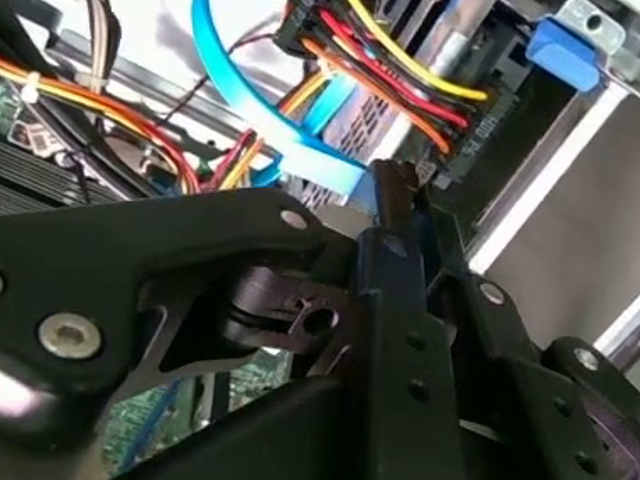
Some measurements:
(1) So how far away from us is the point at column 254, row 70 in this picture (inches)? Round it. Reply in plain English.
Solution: I'd estimate 12 inches.
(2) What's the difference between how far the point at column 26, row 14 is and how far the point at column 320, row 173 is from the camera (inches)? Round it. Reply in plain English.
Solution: Something like 5 inches.
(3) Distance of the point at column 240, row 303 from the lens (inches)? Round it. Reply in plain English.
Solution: Depth: 4 inches.
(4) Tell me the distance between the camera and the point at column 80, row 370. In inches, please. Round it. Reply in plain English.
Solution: Somewhere near 3 inches.
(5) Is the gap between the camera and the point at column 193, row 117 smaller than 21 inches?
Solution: yes
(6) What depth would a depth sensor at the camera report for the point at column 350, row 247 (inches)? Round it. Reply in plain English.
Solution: It's 5 inches away.
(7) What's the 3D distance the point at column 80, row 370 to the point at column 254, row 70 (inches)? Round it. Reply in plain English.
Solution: Around 10 inches, point to point.
